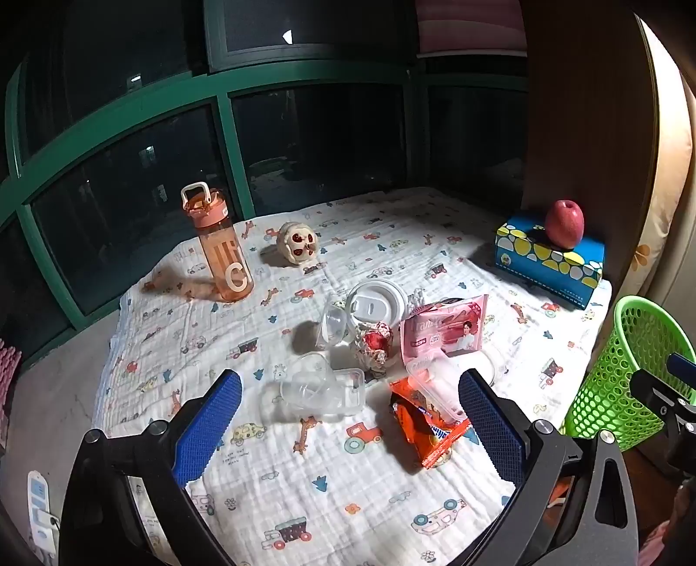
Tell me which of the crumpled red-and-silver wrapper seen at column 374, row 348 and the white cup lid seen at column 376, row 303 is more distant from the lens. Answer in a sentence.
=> The more distant is the white cup lid.
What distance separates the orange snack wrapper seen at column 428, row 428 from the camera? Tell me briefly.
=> 23.5 cm from the camera.
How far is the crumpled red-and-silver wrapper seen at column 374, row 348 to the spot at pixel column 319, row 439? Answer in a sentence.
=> My estimate is 12.8 cm.
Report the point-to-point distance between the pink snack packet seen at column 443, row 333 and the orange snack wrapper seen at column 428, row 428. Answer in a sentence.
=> It comes to 12.8 cm.
